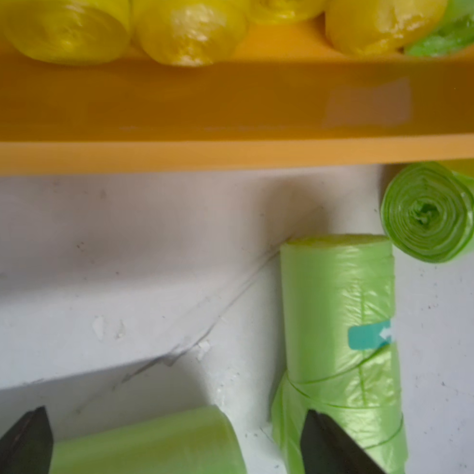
how far is the green roll @ (339, 269) off the gripper centerline, left or right? (Unit: millimeters)
Answer: 64 mm right
What is the forward (approach-axis) distance from the jaw tips to the green roll @ (339, 269)? (Unit: millimeters)
Answer: About 58 mm
